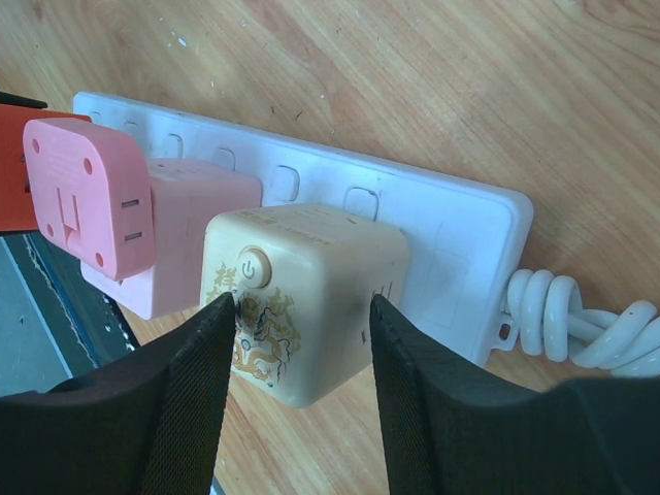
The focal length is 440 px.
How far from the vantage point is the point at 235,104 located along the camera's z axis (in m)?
0.257

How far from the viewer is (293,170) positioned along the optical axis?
0.661 feet

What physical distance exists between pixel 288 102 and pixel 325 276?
139 mm

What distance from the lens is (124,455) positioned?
6.3cm

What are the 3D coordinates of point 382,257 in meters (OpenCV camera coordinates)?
(0.017, 0.003, 0.149)

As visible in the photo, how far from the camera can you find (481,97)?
179mm

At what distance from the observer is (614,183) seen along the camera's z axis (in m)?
0.158

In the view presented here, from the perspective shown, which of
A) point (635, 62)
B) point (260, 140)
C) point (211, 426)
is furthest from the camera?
point (260, 140)

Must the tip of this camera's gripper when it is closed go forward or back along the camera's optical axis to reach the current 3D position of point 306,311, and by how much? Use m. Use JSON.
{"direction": "back", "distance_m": 0.018}

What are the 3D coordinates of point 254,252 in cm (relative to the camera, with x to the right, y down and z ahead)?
(-2.4, 0.1, 13.8)

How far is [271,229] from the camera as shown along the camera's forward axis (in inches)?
5.52

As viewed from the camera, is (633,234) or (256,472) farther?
(256,472)

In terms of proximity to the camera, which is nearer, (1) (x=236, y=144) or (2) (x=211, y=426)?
(2) (x=211, y=426)

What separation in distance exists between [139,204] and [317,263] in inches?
2.93

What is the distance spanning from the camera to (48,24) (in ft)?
1.196

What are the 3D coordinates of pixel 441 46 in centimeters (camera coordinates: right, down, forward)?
(4.7, -8.4, 18.5)

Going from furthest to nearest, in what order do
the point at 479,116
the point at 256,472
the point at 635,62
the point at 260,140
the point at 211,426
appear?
the point at 256,472 > the point at 260,140 > the point at 479,116 > the point at 635,62 > the point at 211,426

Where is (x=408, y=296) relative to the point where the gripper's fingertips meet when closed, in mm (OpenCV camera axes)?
(40, 1, 28)

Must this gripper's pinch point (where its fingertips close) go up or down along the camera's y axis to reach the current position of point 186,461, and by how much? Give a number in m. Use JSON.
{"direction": "down", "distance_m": 0.025}

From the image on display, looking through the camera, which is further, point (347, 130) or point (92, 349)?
point (92, 349)

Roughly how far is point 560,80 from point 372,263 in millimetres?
99

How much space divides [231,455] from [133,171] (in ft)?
0.780

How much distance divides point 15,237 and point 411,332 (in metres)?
0.508

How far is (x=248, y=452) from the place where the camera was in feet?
0.992

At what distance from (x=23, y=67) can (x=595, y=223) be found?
482 mm

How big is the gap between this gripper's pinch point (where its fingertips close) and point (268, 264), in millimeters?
21

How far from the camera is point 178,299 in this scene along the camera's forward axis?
0.631 feet
